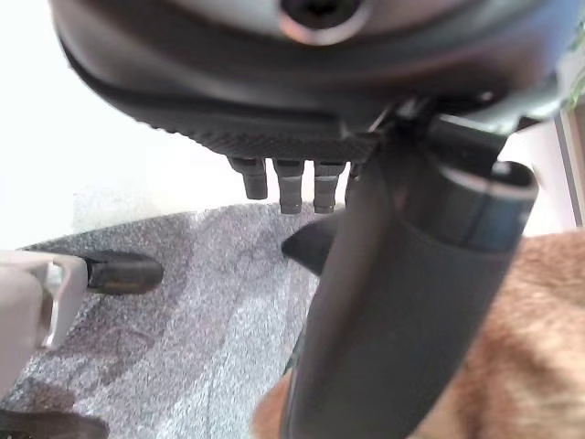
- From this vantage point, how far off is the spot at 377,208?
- 3 inches.
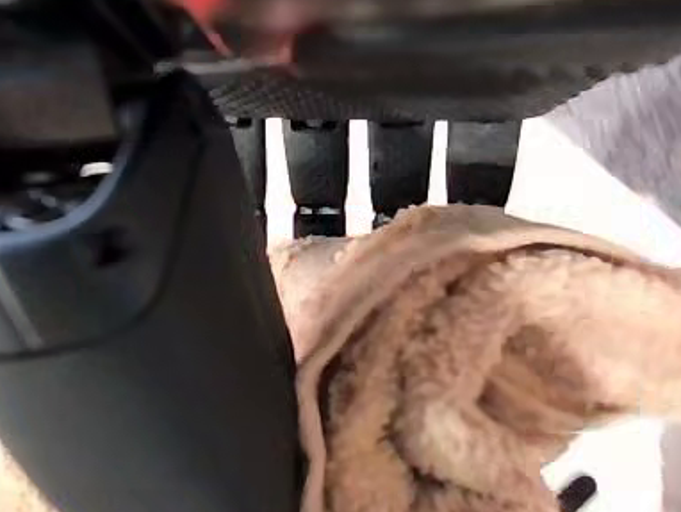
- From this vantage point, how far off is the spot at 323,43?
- 2 inches.
